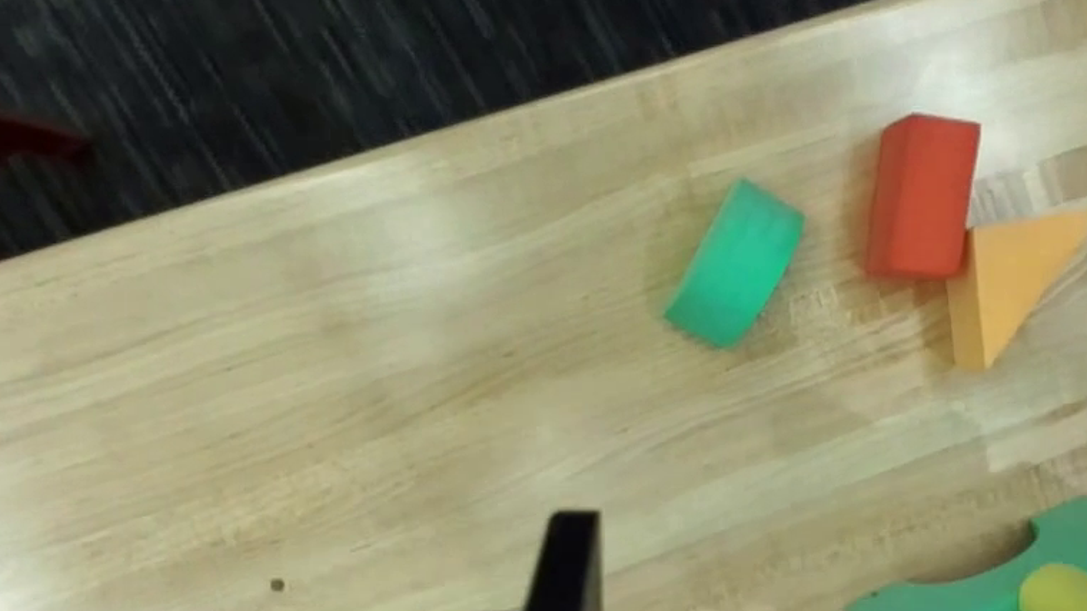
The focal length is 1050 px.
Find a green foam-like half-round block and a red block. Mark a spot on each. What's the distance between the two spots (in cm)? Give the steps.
Green foam-like half-round block: pixel (750, 242), depth ≈ 49.5 cm
Red block: pixel (928, 142), depth ≈ 50.4 cm
Difference across the image ≈ 10.0 cm
Depth difference = 50.4 − 49.5 = 0.9 cm
Total distance = √(difference across the image² + depth difference²) = √(10.0² + 0.9²) = 10.0 cm
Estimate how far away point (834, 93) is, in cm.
53.2
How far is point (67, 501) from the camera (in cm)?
48.8
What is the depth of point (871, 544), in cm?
56.8
